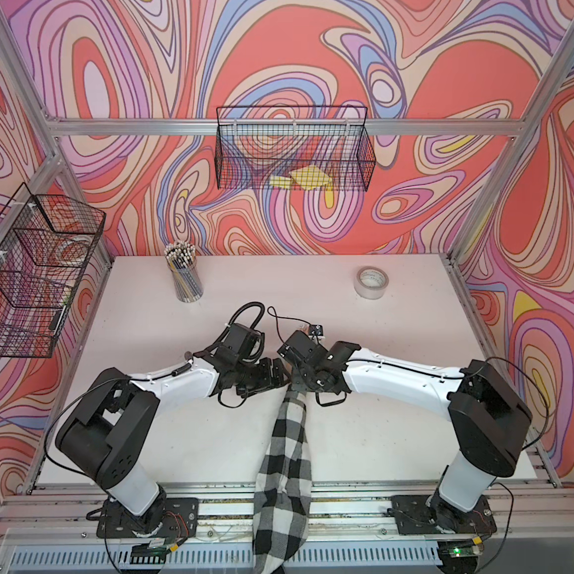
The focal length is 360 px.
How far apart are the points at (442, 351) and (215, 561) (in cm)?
74.7
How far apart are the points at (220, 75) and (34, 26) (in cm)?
39.1
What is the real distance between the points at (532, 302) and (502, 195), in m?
0.327
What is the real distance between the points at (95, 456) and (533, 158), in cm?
114.0
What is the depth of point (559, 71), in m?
0.805
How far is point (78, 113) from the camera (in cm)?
89.7
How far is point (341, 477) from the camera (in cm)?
80.3
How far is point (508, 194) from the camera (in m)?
1.007
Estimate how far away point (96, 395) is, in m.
0.479
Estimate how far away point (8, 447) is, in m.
0.792
